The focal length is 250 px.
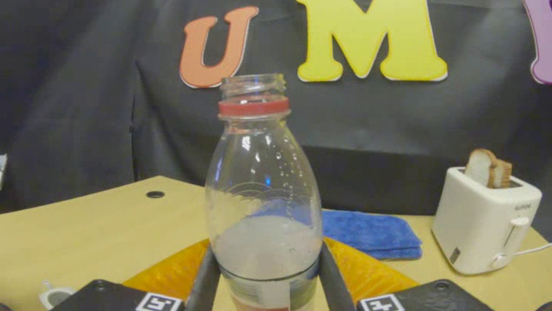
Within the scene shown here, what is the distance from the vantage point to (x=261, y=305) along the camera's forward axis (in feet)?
0.362

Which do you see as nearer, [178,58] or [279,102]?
[279,102]

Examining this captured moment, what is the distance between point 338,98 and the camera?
530mm

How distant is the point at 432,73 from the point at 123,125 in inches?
46.75

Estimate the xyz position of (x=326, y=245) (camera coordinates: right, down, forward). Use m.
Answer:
(0.028, 0.058, 0.129)

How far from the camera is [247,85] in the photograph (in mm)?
95

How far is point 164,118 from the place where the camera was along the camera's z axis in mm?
868

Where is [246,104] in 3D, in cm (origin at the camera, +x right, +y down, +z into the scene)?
(-1.2, -2.2, 9.4)

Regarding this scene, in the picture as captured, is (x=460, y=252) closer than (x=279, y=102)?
No

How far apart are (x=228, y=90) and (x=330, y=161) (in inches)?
19.08

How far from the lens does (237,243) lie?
101 millimetres

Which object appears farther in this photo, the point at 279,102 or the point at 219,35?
the point at 219,35

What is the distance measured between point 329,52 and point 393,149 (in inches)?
11.56

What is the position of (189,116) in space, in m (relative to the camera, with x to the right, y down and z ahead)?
(-0.292, -0.144, 0.783)

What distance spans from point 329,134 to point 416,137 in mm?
196

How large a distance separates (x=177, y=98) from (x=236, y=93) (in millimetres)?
821

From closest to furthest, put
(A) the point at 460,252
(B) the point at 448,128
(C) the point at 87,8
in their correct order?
(A) the point at 460,252
(B) the point at 448,128
(C) the point at 87,8

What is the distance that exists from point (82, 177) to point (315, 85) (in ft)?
3.420

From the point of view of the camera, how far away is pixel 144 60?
37.22 inches

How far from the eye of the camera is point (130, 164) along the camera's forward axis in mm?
1027

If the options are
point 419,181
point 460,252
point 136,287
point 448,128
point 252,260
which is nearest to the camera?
point 136,287

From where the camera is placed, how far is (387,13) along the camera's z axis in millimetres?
438

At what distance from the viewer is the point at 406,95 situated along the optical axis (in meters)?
0.452
